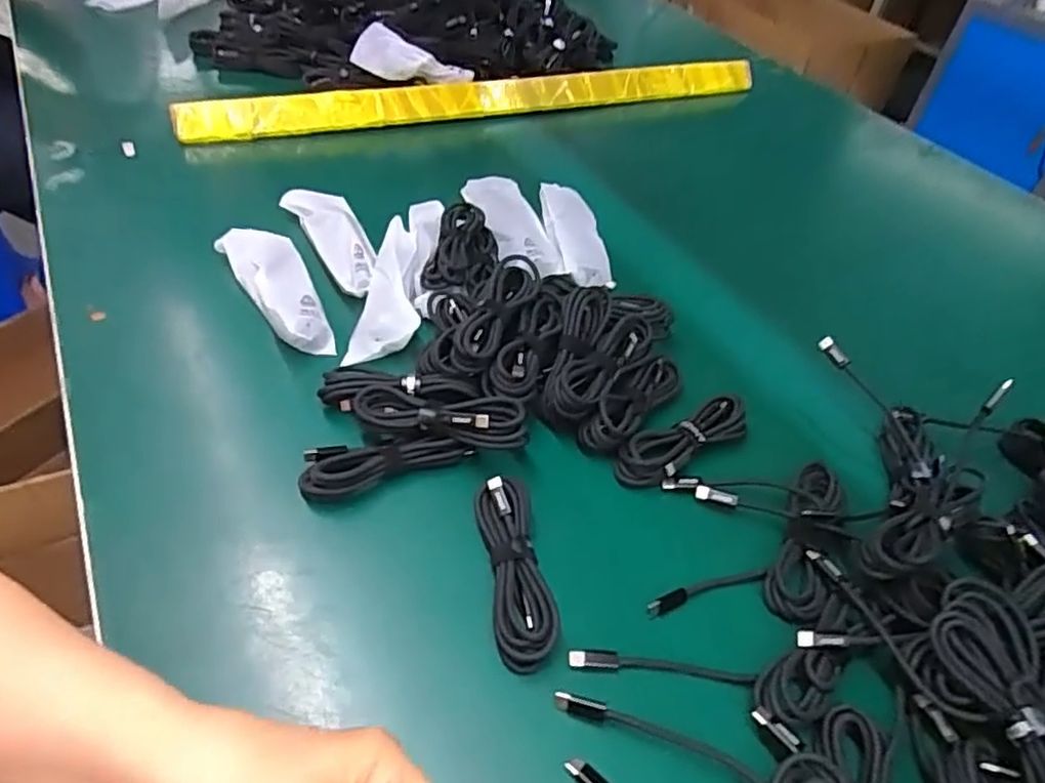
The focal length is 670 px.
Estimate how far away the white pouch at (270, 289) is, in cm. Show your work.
Opposite edges: (241, 228), (331, 356)
Actual size ≈ 12.4 cm
Size in the image = √((331 − 241)² + (356 − 228)²) = 156 px
Distance from the camera = focal length × actual size / size in the image = 670 × 12.4 / 156 = 53.3 cm
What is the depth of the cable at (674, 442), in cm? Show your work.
Opposite edges: (615, 477), (744, 406)
Actual size ≈ 10.2 cm
Size in the image = √((744 − 615)² + (477 − 406)²) = 147 px
Distance from the camera = focal length × actual size / size in the image = 670 × 10.2 / 147 = 46.5 cm
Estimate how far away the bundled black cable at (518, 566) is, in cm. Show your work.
Opposite edges: (501, 475), (531, 673)
Actual size ≈ 11.4 cm
Size in the image = √((531 − 501)² + (673 − 475)²) = 200 px
Distance from the camera = focal length × actual size / size in the image = 670 × 11.4 / 200 = 38.2 cm
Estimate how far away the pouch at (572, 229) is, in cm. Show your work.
Opposite edges: (555, 183), (592, 286)
Actual size ≈ 10.0 cm
Size in the image = √((592 − 555)² + (286 − 183)²) = 109 px
Distance from the camera = focal length × actual size / size in the image = 670 × 10.0 / 109 = 61.5 cm
